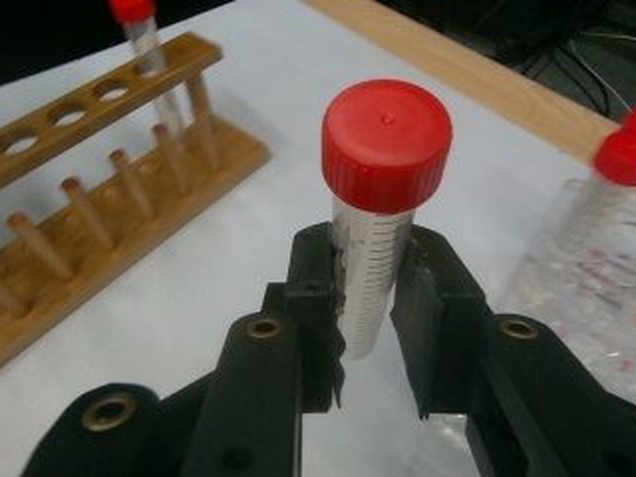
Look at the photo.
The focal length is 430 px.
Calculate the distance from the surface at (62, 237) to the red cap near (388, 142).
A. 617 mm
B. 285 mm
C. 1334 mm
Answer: B
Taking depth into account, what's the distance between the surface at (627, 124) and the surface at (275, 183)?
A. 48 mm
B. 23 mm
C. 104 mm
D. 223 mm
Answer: D
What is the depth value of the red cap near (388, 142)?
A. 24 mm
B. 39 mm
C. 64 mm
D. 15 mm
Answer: C
